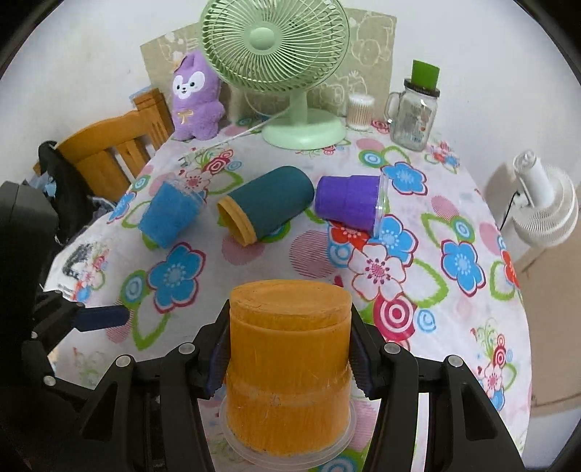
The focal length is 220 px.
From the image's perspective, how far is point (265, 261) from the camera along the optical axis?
0.861ft

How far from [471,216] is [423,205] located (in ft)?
0.326

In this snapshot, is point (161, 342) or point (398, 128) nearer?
point (161, 342)

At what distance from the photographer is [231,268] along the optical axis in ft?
0.853

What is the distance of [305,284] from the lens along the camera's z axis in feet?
0.387

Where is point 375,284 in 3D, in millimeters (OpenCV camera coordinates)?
(97, 40, 235)

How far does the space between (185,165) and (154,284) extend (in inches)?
10.44

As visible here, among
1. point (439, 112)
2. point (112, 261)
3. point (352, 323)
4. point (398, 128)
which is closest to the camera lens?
point (352, 323)

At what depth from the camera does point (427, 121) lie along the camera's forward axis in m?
0.318

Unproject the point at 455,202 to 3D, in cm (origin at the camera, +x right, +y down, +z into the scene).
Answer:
(28.6, -7.9, 29.9)

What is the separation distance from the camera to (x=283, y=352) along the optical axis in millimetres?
77

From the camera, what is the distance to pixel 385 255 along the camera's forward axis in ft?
0.835

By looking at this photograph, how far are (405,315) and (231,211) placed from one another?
222 mm

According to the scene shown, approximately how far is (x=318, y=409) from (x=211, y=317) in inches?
6.94

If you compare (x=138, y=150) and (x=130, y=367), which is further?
(x=138, y=150)

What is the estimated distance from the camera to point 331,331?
8.2cm

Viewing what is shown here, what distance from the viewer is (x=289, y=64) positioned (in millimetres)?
232
